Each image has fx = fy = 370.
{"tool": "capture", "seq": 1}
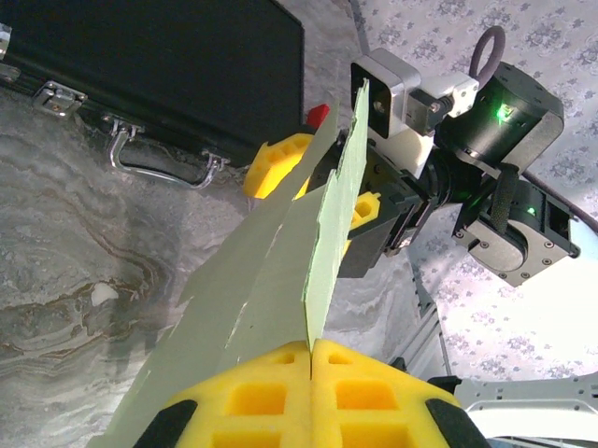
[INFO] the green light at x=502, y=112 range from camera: 25 centimeters
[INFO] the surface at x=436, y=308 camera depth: 85 centimeters
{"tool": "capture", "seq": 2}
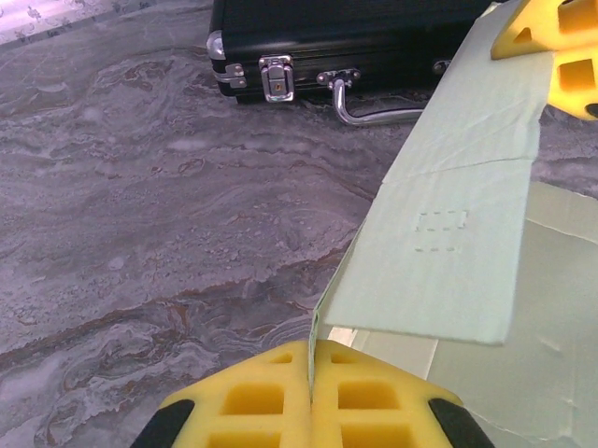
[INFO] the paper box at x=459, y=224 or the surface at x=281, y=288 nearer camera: The paper box at x=459, y=224
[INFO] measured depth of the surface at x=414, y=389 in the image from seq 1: 7 centimeters
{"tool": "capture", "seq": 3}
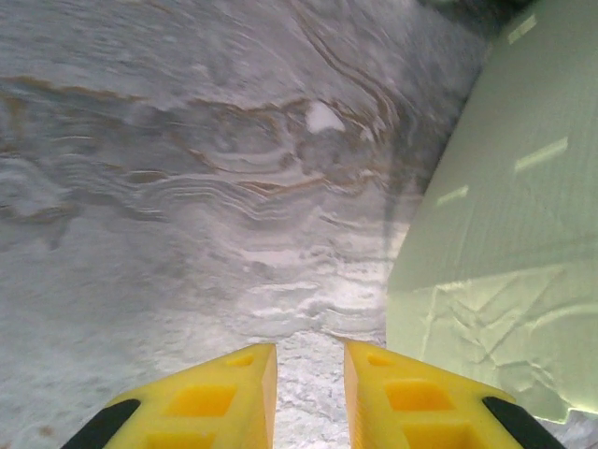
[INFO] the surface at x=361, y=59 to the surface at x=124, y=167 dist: 14 centimeters
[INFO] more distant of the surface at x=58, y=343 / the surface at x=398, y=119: The surface at x=398, y=119
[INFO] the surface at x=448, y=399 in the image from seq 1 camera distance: 6 centimeters
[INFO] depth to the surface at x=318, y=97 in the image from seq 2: 32 centimeters
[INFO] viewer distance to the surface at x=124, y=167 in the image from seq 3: 15 centimeters
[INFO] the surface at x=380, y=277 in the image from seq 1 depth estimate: 67 centimeters
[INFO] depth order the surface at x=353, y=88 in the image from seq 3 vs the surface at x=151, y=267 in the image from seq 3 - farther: The surface at x=353, y=88 in the image from seq 3
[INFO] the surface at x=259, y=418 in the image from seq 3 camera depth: 7 centimeters
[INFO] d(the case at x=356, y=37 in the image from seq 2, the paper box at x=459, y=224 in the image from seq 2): 24 centimeters
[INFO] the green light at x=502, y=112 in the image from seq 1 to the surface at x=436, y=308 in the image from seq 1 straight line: 69 centimeters
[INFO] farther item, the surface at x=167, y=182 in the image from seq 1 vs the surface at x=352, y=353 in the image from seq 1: The surface at x=167, y=182 in the image from seq 1
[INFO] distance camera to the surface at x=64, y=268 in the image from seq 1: 29 centimeters
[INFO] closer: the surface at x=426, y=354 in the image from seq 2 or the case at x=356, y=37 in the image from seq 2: The surface at x=426, y=354 in the image from seq 2
